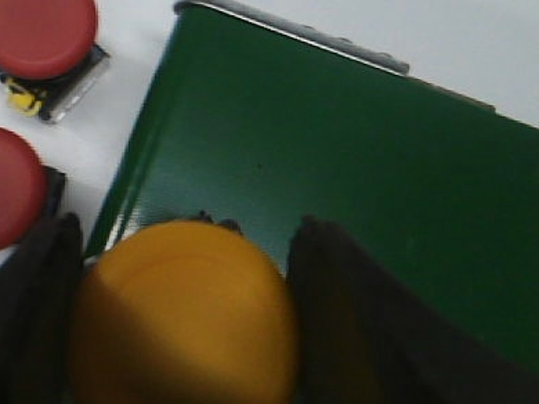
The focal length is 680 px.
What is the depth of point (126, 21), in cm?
29.4
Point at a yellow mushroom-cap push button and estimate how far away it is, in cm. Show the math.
Pixel: (183, 347)
Endpoints: (69, 347), (296, 347)
Size in pixels = 296 − 69 = 227 px
Real size ≈ 3.8 cm
Distance = focal length × real size ÷ size in pixels = 680 × 3.8 ÷ 227 = 11.4 cm
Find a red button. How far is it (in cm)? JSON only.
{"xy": [36, 15], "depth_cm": 21.5}
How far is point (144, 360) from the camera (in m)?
0.11
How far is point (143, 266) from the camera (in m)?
0.11
